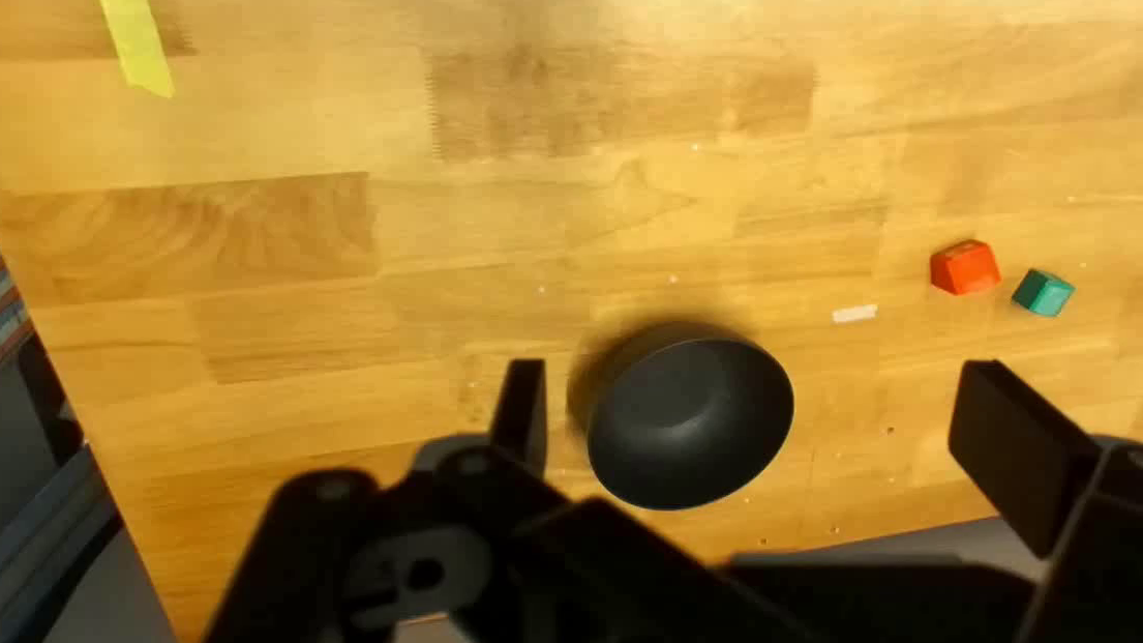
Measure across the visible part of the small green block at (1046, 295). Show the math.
Real size ~ 4.2 cm
Edges: (1021, 281), (1064, 306)
Apparent size = sqrt((1064 - 1021)**2 + (306 - 281)**2) = 50 px
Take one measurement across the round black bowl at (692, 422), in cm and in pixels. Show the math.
Real size ~ 17.4 cm
Edges: (589, 459), (792, 387)
Apparent size = sqrt((792 - 589)**2 + (459 - 387)**2) = 215 px
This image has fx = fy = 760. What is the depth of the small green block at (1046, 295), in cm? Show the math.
Depth = focal length * real size / apparent size = 760 * 4.2 / 50 = 63.8 cm
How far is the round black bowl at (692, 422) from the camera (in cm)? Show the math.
Depth = focal length * real size / apparent size = 760 * 17.4 / 215 = 61.5 cm
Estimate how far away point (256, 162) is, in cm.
48.2
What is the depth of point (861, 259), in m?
0.618
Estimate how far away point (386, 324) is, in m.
0.554
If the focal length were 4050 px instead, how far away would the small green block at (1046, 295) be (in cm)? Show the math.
Depth = focal length * real size / apparent size = 4050 * 4.2 / 50 = 340.2 cm
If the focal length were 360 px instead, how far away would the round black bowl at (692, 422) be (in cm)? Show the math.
Depth = focal length * real size / apparent size = 360 * 17.4 / 215 = 29.1 cm
